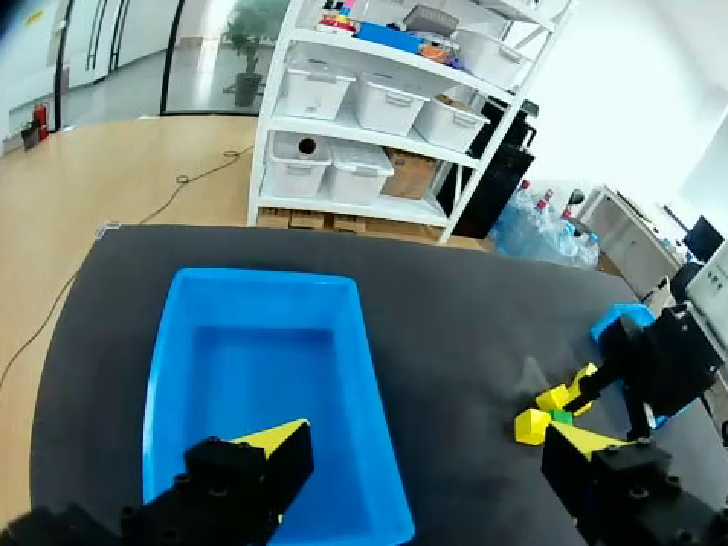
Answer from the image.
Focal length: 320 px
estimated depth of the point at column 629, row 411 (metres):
0.19
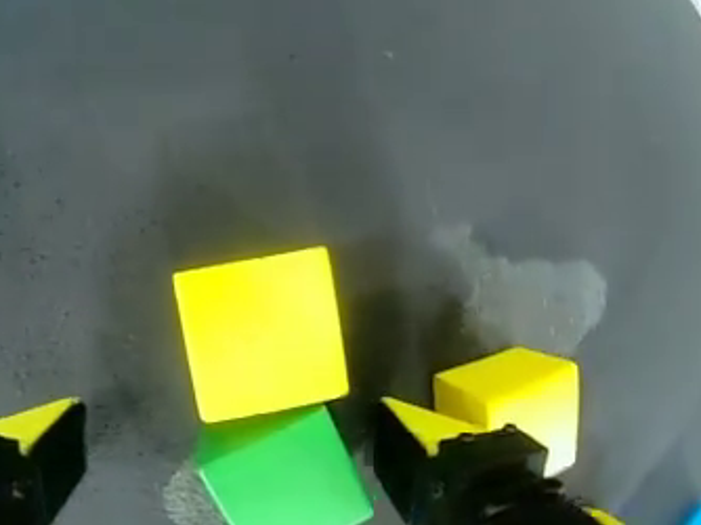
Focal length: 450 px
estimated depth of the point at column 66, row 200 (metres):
0.09
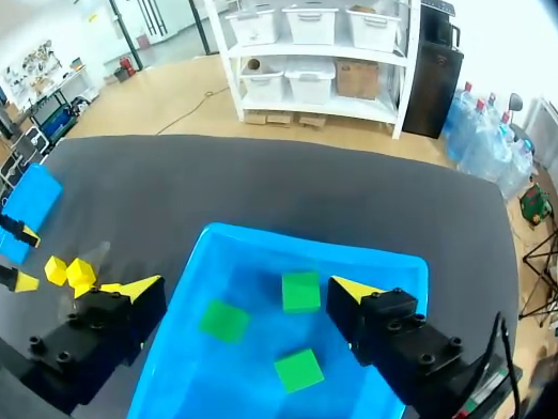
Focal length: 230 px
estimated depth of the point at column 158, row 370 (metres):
0.12
